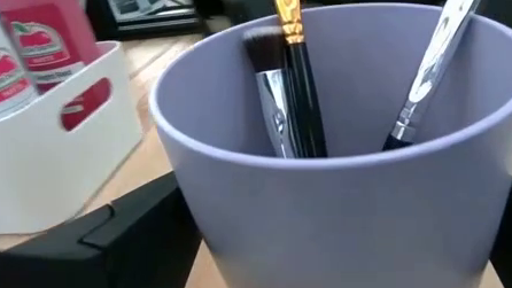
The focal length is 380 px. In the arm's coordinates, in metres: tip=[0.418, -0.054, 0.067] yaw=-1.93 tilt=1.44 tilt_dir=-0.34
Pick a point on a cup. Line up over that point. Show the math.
Cup: pixel (338, 189)
Going straight down, the gripper lands at: (340, 176)
Offset right in the picture ~ 0.000 m
Offset up in the picture ~ -0.045 m
Picture right, in the arm's axes = (cos(yaw), sin(yaw)) = (cos(-1.93), sin(-1.93)) = (-0.352, -0.936)
Picture up, in the arm's axes = (-sin(yaw), cos(yaw)) = (0.936, -0.352)
Move = offset right * picture right + offset up * picture up = 0.000 * (-0.352, -0.936) + (-0.045) * (0.936, -0.352) = (-0.042, 0.016) m
Goal = tip + move = (0.418, -0.054) + (-0.042, 0.016) = (0.376, -0.038) m
Distance to move = sqrt((-0.042)**2 + 0.016**2) = 0.045 m
Lined up before the move (within 0.02 m)? 0.045 >= 0.02, so no
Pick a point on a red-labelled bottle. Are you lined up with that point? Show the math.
Red-labelled bottle: pixel (40, 34)
Going straight down, the gripper lands at: (340, 176)
Offset right in the picture ~ -0.185 m
Offset up in the picture ~ 0.153 m
Picture right, in the arm's axes = (cos(yaw), sin(yaw)) = (cos(-1.93), sin(-1.93)) = (-0.352, -0.936)
Picture up, in the arm's axes = (-sin(yaw), cos(yaw)) = (0.936, -0.352)
Move = offset right * picture right + offset up * picture up = -0.185 * (-0.352, -0.936) + 0.153 * (0.936, -0.352) = (0.208, 0.119) m
Goal = tip + move = (0.418, -0.054) + (0.208, 0.119) = (0.626, 0.065) m
Distance to move = sqrt(0.208**2 + 0.119**2) = 0.240 m
Lined up (within 0.02 m)? 0.240 >= 0.02, so no
